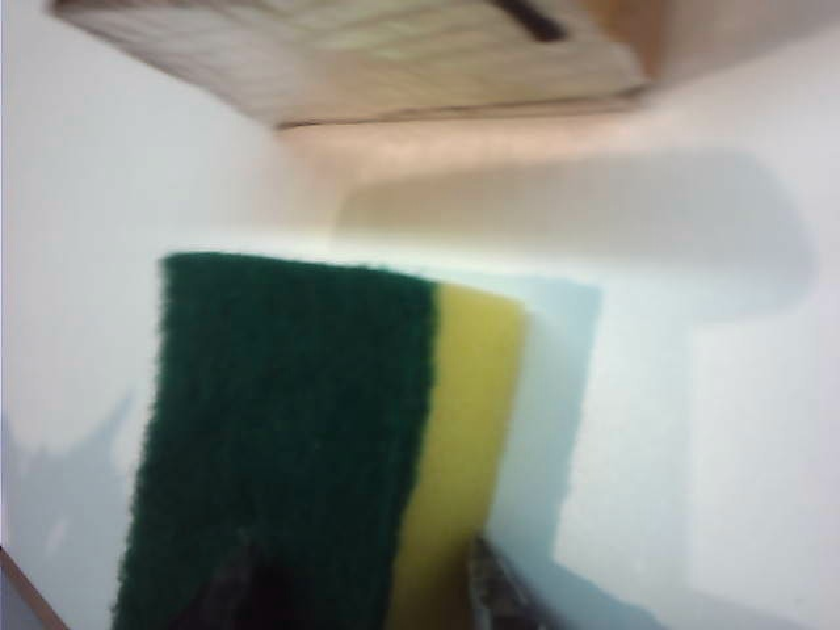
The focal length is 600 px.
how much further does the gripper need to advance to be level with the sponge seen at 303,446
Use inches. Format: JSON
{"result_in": 0.2}
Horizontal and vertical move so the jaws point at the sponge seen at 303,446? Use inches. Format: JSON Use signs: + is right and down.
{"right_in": -0.4, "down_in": -0.6}
